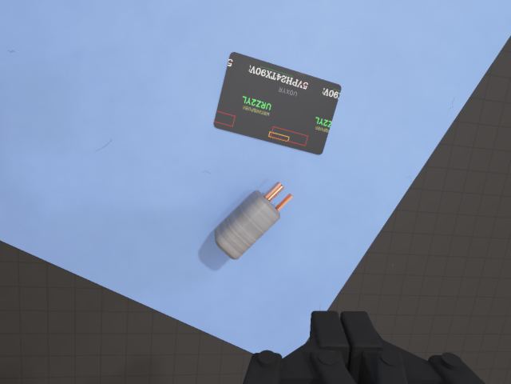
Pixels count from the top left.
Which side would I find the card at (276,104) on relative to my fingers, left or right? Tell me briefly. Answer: Left, judging by the image.
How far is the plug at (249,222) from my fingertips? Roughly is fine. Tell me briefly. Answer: I estimate 135 millimetres.
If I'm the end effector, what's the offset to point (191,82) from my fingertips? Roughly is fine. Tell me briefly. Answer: It needs 72 millimetres left, 78 millimetres up and 163 millimetres forward.
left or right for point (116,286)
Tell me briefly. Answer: For point (116,286), it's left.
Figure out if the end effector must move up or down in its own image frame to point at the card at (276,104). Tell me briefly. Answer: Move up in the image.
